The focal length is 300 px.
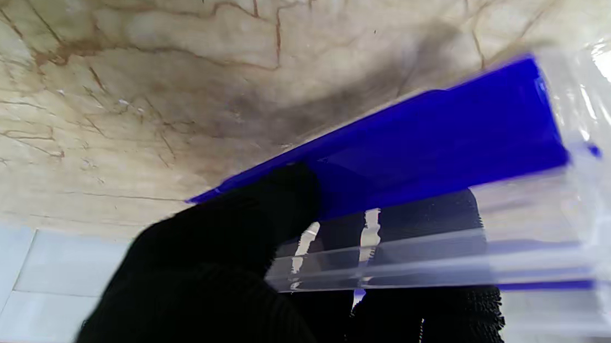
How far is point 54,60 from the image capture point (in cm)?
11.0

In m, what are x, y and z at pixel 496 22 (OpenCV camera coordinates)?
(0.056, -0.044, 0.088)

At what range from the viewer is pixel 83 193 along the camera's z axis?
22.7cm

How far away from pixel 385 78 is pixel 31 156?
20.7 centimetres

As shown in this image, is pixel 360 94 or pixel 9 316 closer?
pixel 360 94

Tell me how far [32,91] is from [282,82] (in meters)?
0.107

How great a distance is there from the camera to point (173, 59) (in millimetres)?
107

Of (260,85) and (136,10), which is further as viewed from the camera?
(260,85)

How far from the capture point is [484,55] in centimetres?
9.8

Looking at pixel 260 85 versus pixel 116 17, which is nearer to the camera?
pixel 116 17

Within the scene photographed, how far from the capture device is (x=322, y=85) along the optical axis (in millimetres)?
114

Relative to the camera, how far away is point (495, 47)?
9.6 cm

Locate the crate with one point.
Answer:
(428, 144)

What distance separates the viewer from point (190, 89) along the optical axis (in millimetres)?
120

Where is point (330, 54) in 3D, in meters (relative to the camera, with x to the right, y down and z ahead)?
(0.008, -0.039, 0.102)

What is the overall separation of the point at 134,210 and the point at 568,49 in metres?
0.286

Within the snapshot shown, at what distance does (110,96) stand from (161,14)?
0.178 feet

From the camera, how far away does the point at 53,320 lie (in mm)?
313
